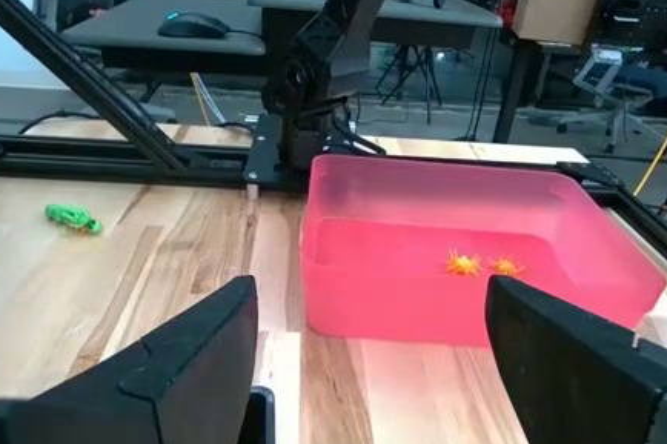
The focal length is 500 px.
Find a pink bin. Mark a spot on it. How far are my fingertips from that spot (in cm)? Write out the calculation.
Where the fingertips would meet: pixel (380, 295), depth ≈ 10.9 cm
Pink bin: pixel (400, 211), depth ≈ 51.8 cm
Forward = object depth - fingertip depth = 51.8 - 10.9 = 40.9 cm
Right of the fingertips ≈ 6.0 cm
Down from the fingertips ≈ -1.8 cm
Straight-line distance = √(forward² + right² + down²) = √(40.9² + 6.0² + (-1.8)²) = 41.4 cm
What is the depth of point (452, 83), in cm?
342.3
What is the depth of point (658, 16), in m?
1.881
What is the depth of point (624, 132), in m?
3.237
